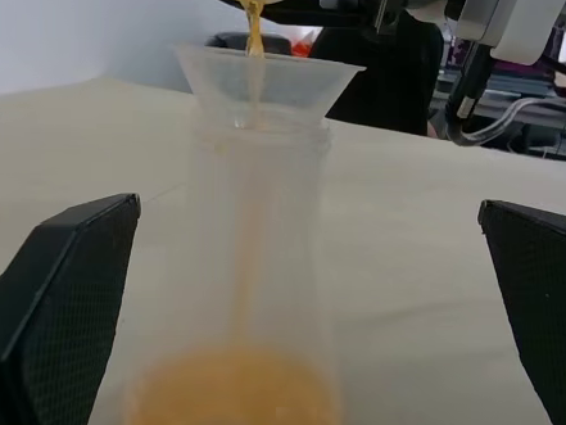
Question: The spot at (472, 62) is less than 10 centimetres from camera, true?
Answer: No.

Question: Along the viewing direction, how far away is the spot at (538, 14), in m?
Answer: 0.169 metres.

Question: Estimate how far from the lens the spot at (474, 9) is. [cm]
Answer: 17.4 centimetres.

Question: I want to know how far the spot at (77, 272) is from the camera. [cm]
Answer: 7.0 centimetres.

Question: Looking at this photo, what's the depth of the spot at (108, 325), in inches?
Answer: 3.3 inches.

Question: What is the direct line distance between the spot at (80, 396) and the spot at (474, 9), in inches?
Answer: 6.7 inches.

